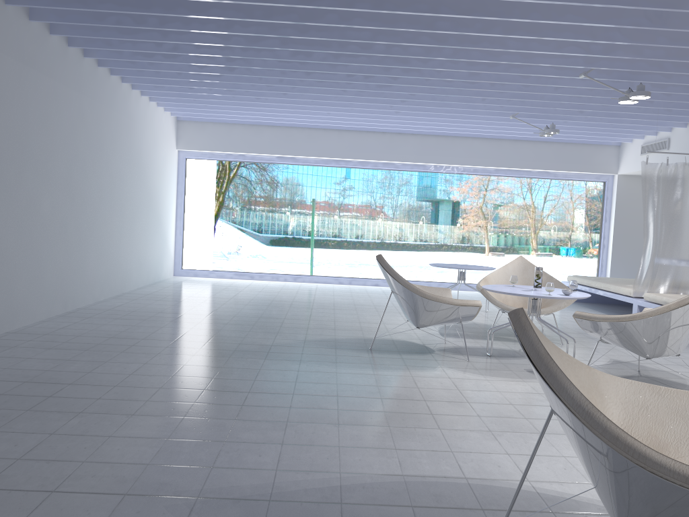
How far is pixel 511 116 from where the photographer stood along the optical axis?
747 cm

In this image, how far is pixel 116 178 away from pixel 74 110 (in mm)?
1290

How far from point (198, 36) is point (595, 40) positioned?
3.22 m

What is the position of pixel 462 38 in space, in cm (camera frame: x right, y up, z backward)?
(95, 177, -482)

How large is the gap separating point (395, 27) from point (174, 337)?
9.66 feet

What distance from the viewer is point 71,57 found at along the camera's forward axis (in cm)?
552

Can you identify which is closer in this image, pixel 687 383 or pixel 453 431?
pixel 453 431

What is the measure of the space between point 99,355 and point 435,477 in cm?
266

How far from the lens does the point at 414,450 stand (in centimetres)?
264

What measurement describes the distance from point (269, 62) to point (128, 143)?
2354 millimetres

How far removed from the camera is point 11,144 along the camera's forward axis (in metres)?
4.57

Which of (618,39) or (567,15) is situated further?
(618,39)

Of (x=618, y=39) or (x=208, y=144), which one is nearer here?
(x=618, y=39)

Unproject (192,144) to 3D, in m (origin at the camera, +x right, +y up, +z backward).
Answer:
(-2.37, 1.78, -9.33)

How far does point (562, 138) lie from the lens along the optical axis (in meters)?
9.08

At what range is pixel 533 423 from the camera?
10.2 feet

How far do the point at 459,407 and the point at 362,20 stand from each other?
9.47ft

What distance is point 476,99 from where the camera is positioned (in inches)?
273

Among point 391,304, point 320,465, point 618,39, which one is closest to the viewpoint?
point 320,465

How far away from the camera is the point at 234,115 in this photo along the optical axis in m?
8.61

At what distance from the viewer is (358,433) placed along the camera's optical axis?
2.81m

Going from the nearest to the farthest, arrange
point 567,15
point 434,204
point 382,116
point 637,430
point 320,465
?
1. point 637,430
2. point 320,465
3. point 567,15
4. point 382,116
5. point 434,204

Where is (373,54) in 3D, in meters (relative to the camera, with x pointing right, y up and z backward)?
(0.25, 1.77, -5.16)
